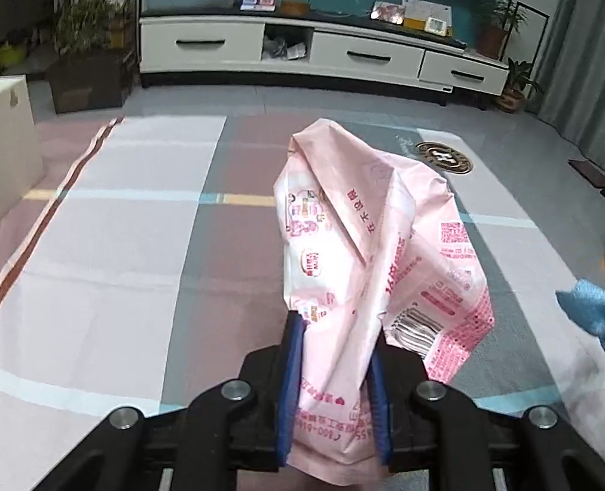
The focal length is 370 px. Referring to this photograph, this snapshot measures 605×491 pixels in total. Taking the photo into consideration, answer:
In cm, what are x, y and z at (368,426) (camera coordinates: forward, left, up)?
(9.7, -1.8, -5.3)

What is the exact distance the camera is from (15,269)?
239mm

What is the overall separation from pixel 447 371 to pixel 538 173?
5.730 ft

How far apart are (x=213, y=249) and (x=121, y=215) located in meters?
0.100

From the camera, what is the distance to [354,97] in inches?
69.81

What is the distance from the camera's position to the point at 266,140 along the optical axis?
1.422 feet

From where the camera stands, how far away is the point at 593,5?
1.432 meters

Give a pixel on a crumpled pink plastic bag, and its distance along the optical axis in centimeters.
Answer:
(375, 251), 11.2 centimeters

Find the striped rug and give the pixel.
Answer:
(106,264)

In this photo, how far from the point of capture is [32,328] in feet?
0.679

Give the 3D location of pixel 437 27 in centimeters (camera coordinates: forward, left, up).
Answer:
(173.7, -75.9, 125.4)

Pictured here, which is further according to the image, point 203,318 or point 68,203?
point 68,203

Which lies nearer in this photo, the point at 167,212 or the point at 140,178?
the point at 167,212

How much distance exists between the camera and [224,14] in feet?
4.661

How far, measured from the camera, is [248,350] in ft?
0.746

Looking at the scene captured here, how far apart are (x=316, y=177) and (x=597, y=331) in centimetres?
17.4

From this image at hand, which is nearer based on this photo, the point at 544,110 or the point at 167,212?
the point at 167,212

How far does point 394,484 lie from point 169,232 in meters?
0.252

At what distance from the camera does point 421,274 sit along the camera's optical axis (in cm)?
12.6
